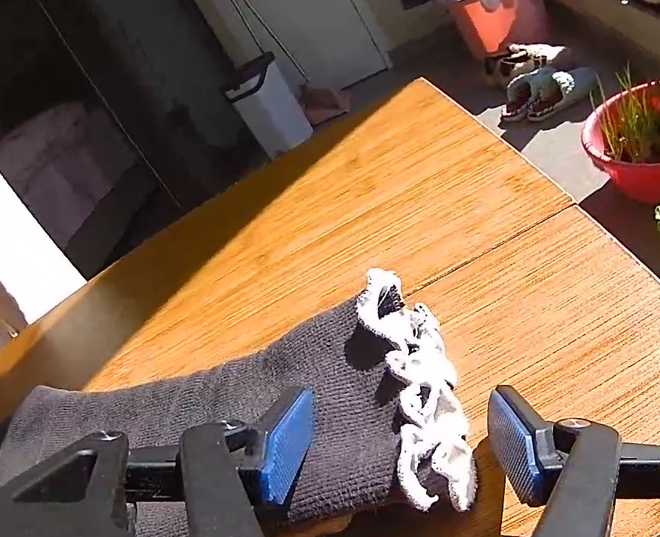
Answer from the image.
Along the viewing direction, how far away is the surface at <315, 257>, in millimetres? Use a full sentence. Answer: Seen from the camera, the surface at <315, 257> lies at a depth of 310 millimetres.
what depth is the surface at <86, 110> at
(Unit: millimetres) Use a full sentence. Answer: The depth of the surface at <86, 110> is 2183 millimetres.
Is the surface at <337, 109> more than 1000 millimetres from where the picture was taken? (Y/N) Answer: Y
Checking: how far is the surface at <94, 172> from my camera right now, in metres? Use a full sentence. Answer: From the viewpoint of this photo, the surface at <94, 172> is 2.153 metres away.
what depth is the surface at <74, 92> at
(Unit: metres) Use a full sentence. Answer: The estimated depth of the surface at <74, 92> from the camera is 2.106 metres.
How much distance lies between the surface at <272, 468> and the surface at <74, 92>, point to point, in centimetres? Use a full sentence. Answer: The surface at <272, 468> and the surface at <74, 92> are 242.4 centimetres apart.
